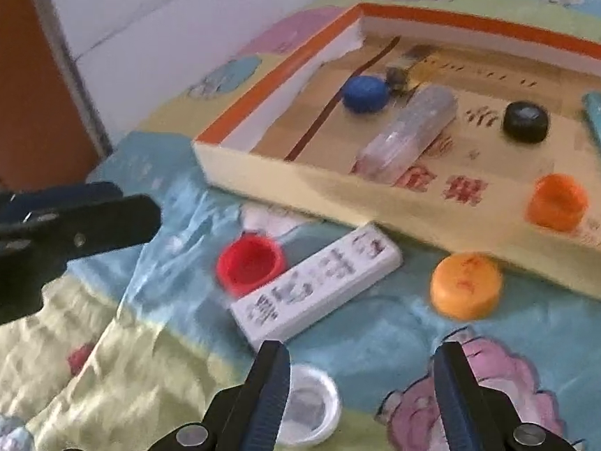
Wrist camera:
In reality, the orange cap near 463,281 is 3.0 cm wide.
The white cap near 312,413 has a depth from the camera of 15.4 cm.
